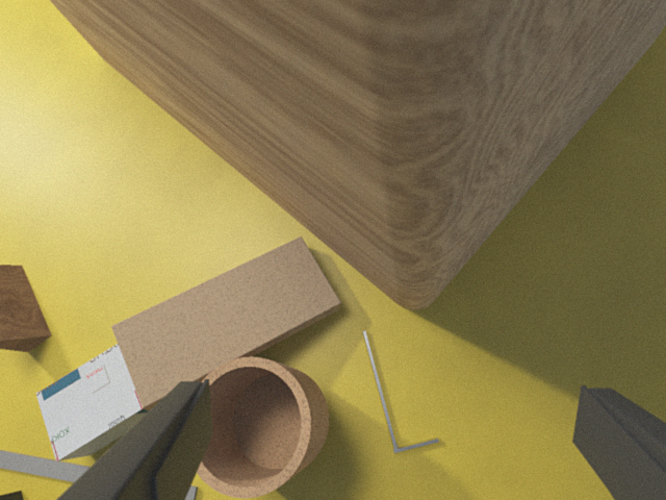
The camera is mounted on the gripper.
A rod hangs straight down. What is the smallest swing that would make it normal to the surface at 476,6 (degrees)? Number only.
90

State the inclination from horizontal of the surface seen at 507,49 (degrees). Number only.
90

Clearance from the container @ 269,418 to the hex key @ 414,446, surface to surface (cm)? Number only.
3.3

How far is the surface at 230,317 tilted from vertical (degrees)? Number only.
75

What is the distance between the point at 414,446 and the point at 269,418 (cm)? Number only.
9.0

